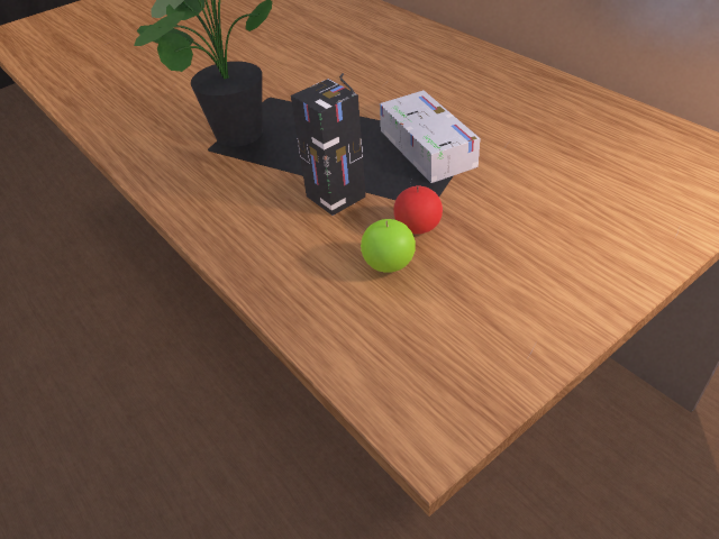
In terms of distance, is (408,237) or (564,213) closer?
(408,237)

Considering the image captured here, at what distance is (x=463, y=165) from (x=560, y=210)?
188 mm

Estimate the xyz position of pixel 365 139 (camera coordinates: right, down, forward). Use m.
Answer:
(0.012, -0.252, 1.233)

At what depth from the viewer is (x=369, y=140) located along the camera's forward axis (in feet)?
4.03

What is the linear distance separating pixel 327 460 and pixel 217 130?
2.706 feet

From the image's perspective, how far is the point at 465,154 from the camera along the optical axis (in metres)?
1.11

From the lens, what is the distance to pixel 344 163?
3.354 ft

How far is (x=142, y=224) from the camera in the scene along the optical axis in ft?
7.42

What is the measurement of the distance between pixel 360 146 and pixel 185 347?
104.3 cm

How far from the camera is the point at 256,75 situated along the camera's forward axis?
3.915ft

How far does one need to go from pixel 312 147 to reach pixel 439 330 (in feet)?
1.17

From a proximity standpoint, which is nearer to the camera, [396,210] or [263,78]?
[396,210]

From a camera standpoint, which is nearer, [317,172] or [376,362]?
[376,362]

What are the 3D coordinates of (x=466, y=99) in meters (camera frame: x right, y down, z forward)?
(0.223, -0.354, 1.317)

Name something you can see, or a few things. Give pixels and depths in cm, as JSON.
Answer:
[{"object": "box", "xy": [429, 136], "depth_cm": 111.4}]

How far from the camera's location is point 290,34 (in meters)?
1.61

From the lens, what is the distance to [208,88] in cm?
117.1

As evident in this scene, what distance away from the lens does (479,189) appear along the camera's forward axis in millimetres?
1097
